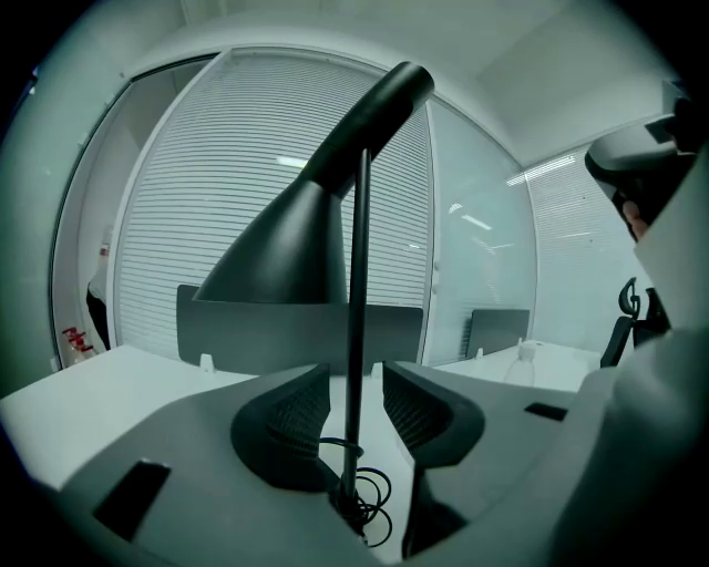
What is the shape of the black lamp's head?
A flared cone
Please tell me whether the surface at <224, 205> or the surface at <441, 300> is farther from the camera. Answer in a sentence.
That would be the surface at <441, 300>.
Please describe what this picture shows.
A wide-angle view from a gripper shows its two dark jaws on either side of the upright stem of a black lamp, in a bright office with white tables and glass partitions.
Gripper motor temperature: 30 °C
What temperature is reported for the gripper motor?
30 °C
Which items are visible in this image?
The image shows a black lamp with a cord, gripper jaws, white tables, dark grey panels, glass partitions with blinds, a clear bottle, a black chair and some red objects.
Depth reading at the shade at <288, 238> (millimeters)? Tell me briefly.
Approximately 97mm.
The surface at <489, 329> from the shade at <288, 238>, distance (millimeters)? Tell me briefly.
Estimated: 965mm.
